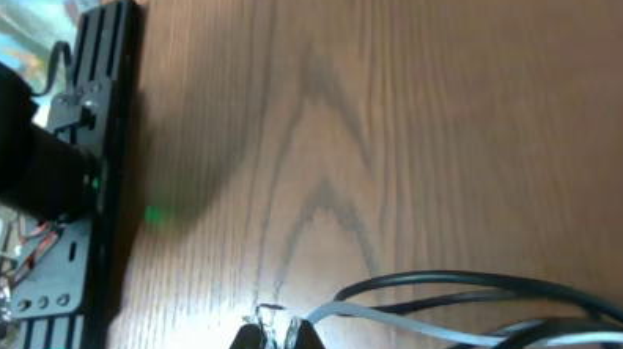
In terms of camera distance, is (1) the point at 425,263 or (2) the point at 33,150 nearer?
(1) the point at 425,263

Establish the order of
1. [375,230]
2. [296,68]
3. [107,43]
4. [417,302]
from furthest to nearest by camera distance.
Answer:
[107,43] → [296,68] → [375,230] → [417,302]

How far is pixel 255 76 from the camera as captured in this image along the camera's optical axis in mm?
403

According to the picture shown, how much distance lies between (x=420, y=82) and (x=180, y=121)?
191 mm

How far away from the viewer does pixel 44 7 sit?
3.163ft

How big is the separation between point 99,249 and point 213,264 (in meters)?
0.09

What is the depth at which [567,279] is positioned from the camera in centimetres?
27.0

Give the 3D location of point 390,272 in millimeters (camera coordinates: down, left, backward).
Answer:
(57, -45, -302)

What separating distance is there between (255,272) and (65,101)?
0.24 m

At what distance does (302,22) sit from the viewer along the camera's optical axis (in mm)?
409

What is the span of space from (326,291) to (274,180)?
0.291ft

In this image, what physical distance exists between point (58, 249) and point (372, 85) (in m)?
0.26

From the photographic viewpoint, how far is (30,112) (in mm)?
313

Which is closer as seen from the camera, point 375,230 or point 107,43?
point 375,230

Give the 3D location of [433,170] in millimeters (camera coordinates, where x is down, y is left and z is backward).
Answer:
(-2, -73, -319)

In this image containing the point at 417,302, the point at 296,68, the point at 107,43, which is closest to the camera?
the point at 417,302

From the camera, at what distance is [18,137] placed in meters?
0.31

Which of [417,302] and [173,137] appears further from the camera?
[173,137]

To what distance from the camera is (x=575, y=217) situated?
0.28 metres

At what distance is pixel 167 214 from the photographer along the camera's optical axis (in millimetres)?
376

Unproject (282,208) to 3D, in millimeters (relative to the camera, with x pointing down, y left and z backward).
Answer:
(23, 20, -345)

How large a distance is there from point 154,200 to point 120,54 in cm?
14.9

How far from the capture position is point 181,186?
1.257 feet
